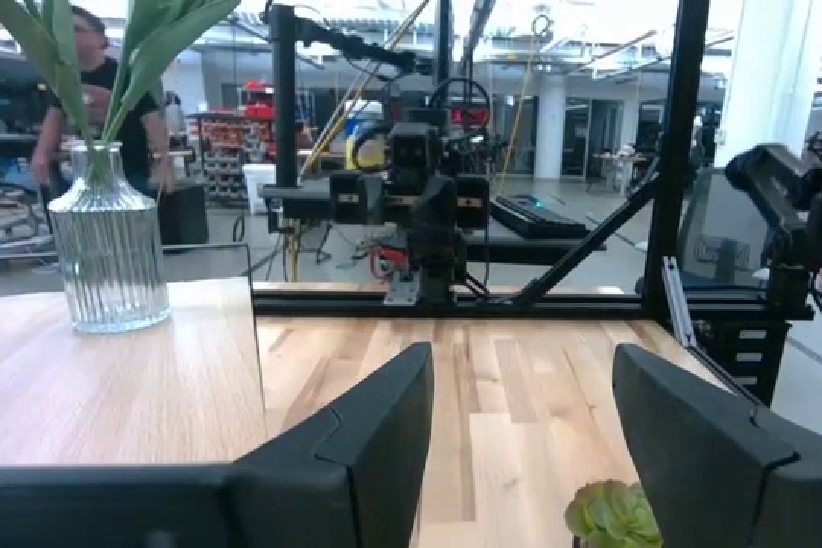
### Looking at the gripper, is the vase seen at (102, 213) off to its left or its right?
Left.

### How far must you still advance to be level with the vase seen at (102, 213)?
21.7 cm.

